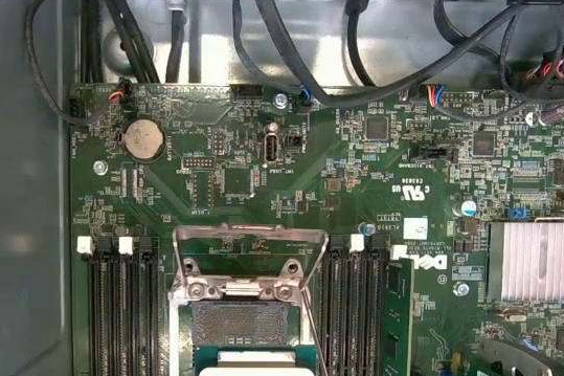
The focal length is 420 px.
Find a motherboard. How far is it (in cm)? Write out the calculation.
Position in the image: (385, 199)
Edge pixels: (71, 266), (513, 270)
Span in the image = √((513 − 71)² + (270 − 266)²) = 442 px
True span ≈ 23.3 cm
Distance = focal length × true span / span in the image = 420 × 23.3 / 442 = 22.1 cm
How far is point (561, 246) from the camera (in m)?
0.216
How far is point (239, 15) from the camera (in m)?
0.230
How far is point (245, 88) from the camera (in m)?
0.217
